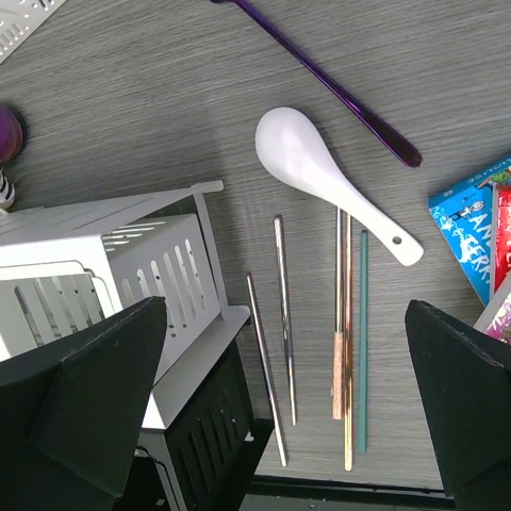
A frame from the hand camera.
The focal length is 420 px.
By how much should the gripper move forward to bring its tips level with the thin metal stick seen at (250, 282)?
Roughly 10.6 cm.

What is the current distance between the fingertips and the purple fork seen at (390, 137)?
Roughly 15.4 cm.

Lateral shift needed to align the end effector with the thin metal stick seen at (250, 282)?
Left by 2.9 cm.

